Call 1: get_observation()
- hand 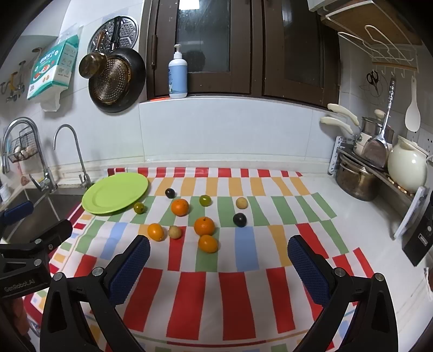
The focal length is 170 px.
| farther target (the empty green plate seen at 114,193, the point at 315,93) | The point at 315,93 |
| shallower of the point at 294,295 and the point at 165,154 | The point at 294,295 |
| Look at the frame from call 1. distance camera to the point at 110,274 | 6.1 centimeters |
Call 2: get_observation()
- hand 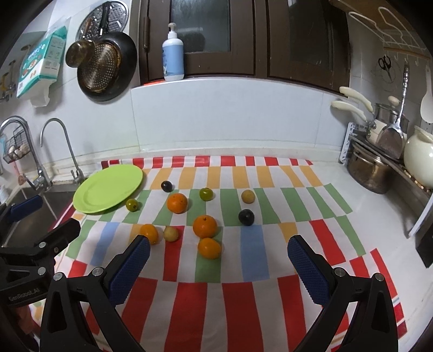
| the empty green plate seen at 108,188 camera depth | 38.9 centimeters |
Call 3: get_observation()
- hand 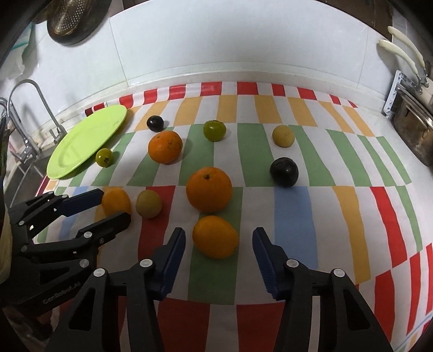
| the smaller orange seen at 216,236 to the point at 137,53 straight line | 39.8 centimeters |
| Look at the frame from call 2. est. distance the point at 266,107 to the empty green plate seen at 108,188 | 50.3 centimeters |
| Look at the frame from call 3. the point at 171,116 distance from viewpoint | 26.7 centimeters |
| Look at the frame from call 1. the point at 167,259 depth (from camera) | 26.7 centimeters |
